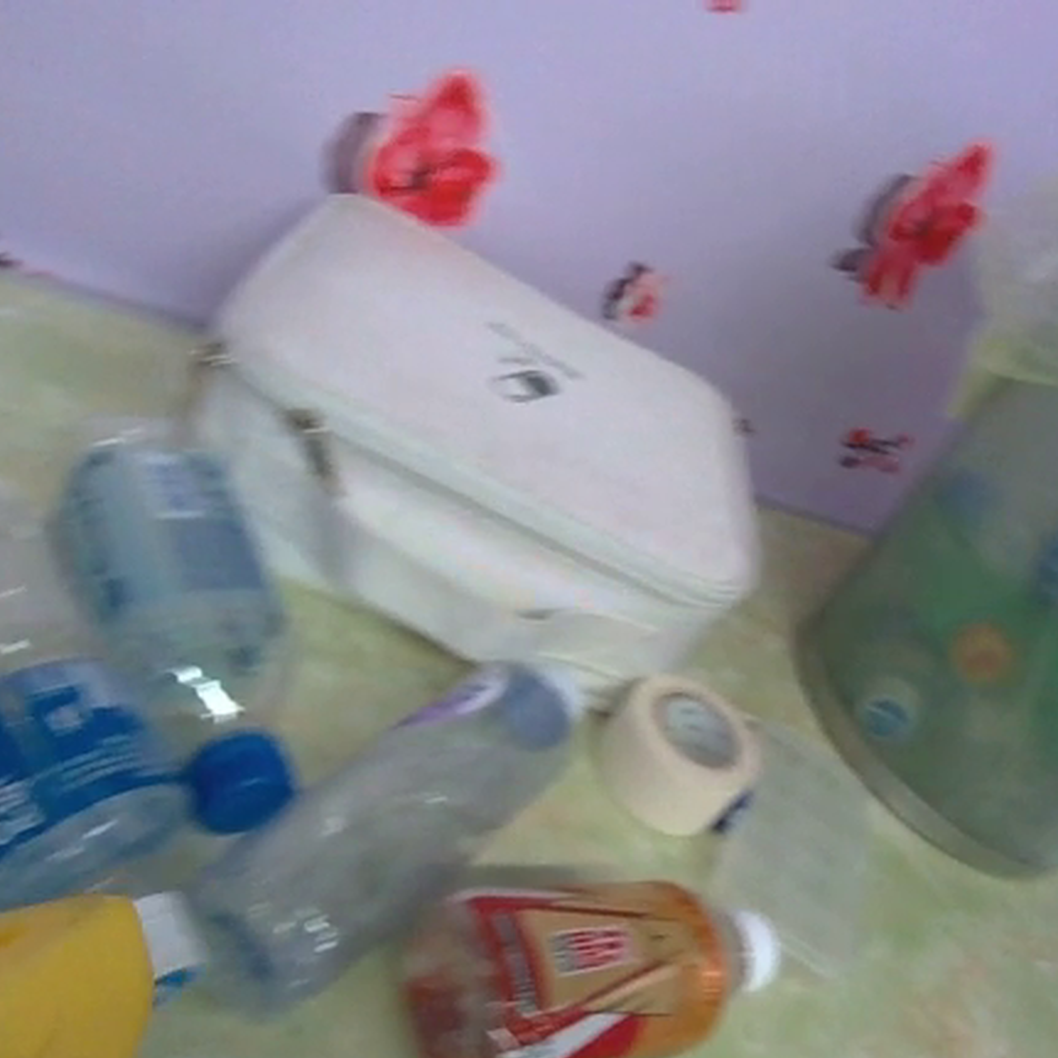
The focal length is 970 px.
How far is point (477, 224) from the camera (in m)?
0.56
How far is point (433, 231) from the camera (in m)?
0.55
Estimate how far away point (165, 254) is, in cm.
51.9
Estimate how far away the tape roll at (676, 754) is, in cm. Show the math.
Physical size ~ 6.7 cm
Opposite edges: (621, 699), (728, 807)
Apparent size = sqrt((728 - 621)**2 + (807 - 699)**2) = 152 px
Depth = focal length * physical size / apparent size = 970 * 6.7 / 152 = 42.8 cm
